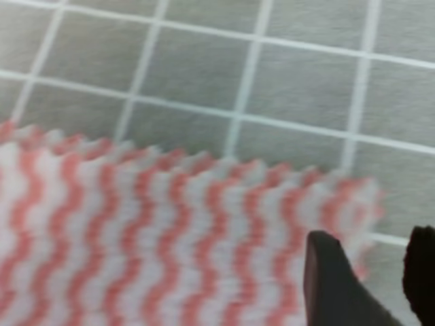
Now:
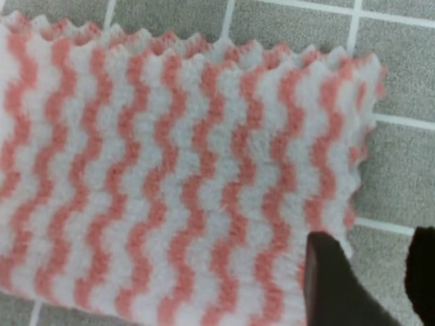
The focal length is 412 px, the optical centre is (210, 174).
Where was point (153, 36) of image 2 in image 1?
[162, 152]
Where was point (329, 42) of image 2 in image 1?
[327, 162]
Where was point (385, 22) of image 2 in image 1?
[380, 146]
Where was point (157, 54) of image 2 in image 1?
[165, 171]
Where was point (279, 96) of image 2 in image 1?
[282, 213]
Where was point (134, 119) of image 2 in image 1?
[140, 232]
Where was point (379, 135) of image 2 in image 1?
[381, 254]
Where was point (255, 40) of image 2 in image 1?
[258, 159]
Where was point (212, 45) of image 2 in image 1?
[217, 161]
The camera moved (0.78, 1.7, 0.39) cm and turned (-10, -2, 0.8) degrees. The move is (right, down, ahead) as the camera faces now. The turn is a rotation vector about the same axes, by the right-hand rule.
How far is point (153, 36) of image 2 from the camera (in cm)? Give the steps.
Match in image 1: (162, 152)
Lens distortion: small
Corrected for the turn = (162, 152) rotated by (10, 2, -0.8) degrees = (175, 79)
Parallax in y = 79 − 36 = 43 px
Pixels from centre = 79 − 174 = -95 px
Depth = (focal length × move down − pixels from centre × move ahead) ÷ parallax = (412 × 1.7 − (-95) × 0.39) ÷ 43 = (700.4 − (-37.05)) ÷ 43 = 737.45 ÷ 43 = 17.2 cm
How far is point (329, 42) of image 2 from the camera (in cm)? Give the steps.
Match in image 1: (327, 162)
Lens distortion: small
Corrected for the turn = (327, 162) rotated by (10, 2, -0.8) degrees = (345, 87)
Parallax in y = 87 − 42 = 45 px
Pixels from centre = 87 − 174 = -87 px
Depth = (focal length × move down − pixels from centre × move ahead) ÷ parallax = (412 × 1.7 − (-87) × 0.39) ÷ 45 = (700.4 − (-33.93)) ÷ 45 = 734.33 ÷ 45 = 16.3 cm
